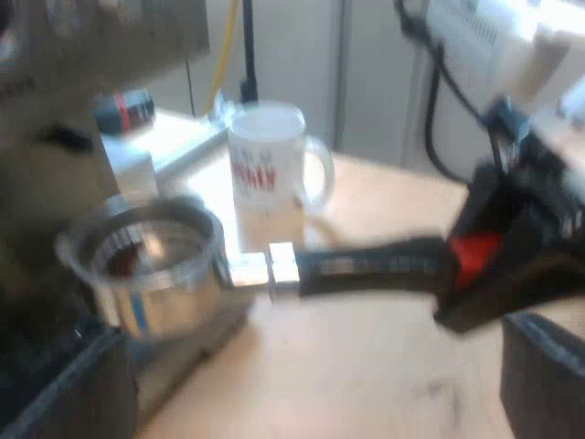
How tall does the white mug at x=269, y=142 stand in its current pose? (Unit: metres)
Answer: It stands 0.088 meters high.
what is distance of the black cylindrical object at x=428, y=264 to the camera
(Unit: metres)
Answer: Around 0.253 meters.
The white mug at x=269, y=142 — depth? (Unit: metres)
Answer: 0.546 meters or so.
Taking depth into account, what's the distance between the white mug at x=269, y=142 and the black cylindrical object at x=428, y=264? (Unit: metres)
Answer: Best guess: 0.324 meters.
